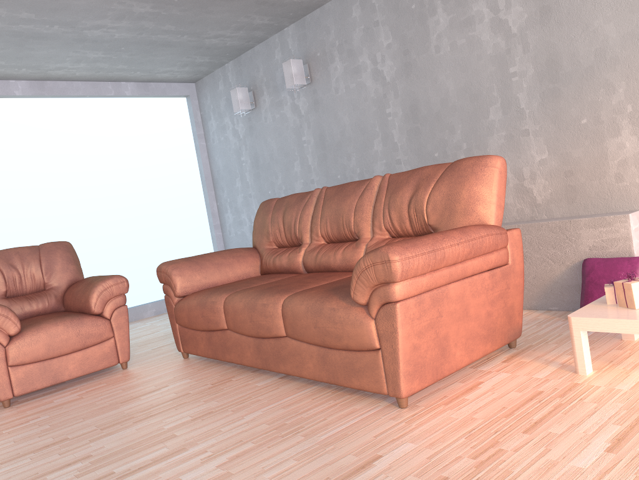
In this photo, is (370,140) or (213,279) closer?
(213,279)

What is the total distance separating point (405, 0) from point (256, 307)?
2509 millimetres

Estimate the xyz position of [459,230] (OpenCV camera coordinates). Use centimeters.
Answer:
(60, -4, 235)

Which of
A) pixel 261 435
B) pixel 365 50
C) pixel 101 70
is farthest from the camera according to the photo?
pixel 101 70

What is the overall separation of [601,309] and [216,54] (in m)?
4.35

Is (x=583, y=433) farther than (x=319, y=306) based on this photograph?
No

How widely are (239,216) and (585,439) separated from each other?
477 centimetres

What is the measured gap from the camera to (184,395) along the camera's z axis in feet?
9.37

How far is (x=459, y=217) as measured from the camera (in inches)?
104

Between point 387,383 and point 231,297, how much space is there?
1.17 meters

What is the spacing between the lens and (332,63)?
460 centimetres

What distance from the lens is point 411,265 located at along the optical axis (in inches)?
82.3

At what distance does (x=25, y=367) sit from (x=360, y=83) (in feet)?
10.1

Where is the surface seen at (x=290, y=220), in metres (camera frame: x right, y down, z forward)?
(-0.19, -0.13, 3.68)

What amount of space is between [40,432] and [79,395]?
559 mm

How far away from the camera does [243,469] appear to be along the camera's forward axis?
1899 mm

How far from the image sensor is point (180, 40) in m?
4.82

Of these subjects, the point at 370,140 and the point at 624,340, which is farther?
the point at 370,140

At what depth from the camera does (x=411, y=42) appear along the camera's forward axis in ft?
13.0

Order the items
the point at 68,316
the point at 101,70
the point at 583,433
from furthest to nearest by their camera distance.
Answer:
the point at 101,70
the point at 68,316
the point at 583,433

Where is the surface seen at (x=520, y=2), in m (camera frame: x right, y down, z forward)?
(1.20, -1.42, 3.32)

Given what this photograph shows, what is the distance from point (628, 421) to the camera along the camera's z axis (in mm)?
1774

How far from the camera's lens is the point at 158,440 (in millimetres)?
2295
